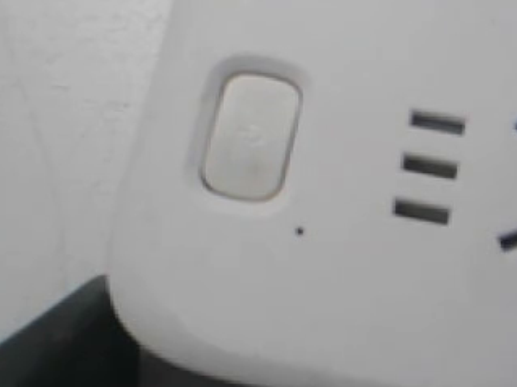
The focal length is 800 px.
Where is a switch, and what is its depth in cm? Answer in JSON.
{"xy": [252, 131], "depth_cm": 9.7}
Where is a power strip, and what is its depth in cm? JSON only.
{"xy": [386, 190], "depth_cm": 9.4}
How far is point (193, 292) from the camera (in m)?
0.09
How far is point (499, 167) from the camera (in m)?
0.10
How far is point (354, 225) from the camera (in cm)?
9.3
